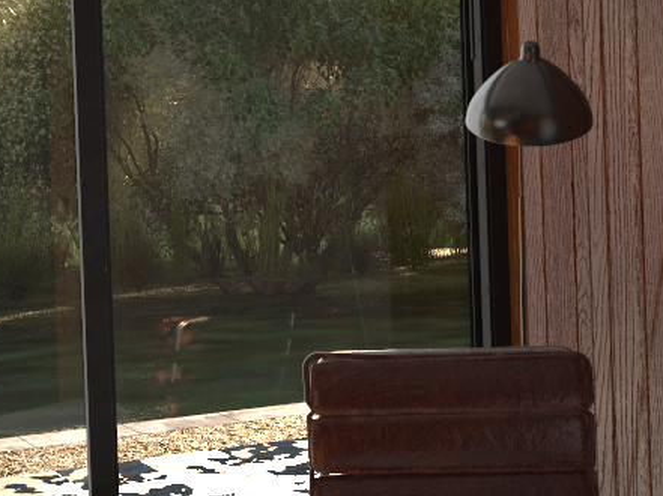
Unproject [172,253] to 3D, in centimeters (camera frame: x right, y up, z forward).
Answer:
(-37, -1, 308)

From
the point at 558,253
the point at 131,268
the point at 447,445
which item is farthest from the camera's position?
the point at 558,253

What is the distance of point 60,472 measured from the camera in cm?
292

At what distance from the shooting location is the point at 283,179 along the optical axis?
321 cm

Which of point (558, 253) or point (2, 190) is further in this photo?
point (558, 253)

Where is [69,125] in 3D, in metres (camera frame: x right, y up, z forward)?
(-0.58, 0.27, 2.90)

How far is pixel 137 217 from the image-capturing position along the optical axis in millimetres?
3033

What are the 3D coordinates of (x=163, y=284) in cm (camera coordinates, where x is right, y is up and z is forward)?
(-39, -8, 307)

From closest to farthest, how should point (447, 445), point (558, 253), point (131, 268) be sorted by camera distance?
point (447, 445) < point (131, 268) < point (558, 253)

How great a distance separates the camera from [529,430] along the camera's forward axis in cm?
272

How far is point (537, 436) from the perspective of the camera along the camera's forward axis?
2.72 metres

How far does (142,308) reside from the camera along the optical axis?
3.05 meters

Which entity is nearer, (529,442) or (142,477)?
(529,442)

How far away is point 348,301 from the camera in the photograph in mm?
3304

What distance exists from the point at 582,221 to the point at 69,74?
4.08 feet

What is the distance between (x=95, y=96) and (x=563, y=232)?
46.0 inches

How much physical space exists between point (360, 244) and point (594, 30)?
0.76m

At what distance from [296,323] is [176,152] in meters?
0.52

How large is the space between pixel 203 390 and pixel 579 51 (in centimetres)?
119

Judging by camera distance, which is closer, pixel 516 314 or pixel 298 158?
pixel 298 158

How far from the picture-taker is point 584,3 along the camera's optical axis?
313 cm

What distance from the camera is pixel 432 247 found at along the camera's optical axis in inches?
135

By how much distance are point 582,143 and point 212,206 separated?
0.88 metres
